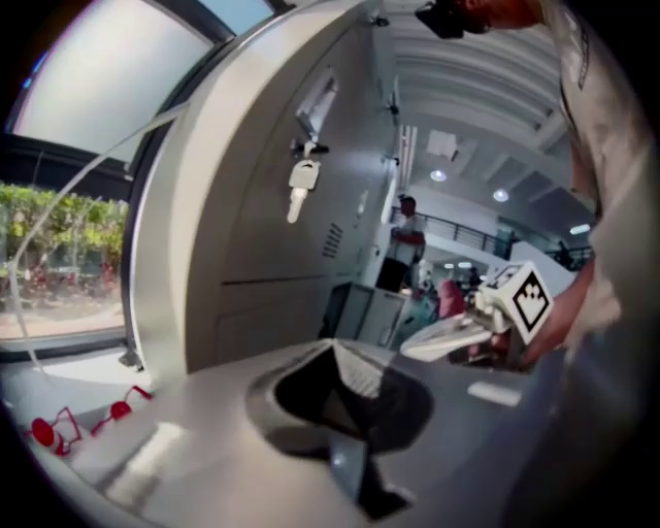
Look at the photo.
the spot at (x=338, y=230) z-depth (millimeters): 309
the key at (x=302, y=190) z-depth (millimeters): 116
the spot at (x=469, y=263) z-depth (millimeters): 4894
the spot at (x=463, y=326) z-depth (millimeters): 158
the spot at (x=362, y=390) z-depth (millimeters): 70
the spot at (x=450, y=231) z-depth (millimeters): 5349
